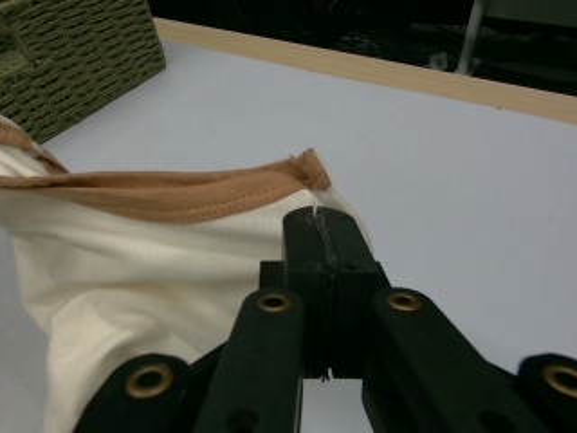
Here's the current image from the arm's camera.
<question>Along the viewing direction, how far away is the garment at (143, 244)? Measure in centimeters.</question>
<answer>About 11.1 centimeters.</answer>
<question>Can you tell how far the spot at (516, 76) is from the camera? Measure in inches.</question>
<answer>About 61.3 inches.</answer>
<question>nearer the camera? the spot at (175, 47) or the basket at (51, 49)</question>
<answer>The basket at (51, 49).</answer>
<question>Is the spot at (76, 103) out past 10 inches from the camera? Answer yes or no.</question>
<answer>Yes.</answer>
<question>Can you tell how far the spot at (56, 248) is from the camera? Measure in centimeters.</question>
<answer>About 12.9 centimeters.</answer>
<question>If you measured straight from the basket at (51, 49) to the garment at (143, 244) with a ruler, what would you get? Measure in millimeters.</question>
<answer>About 363 millimeters.</answer>
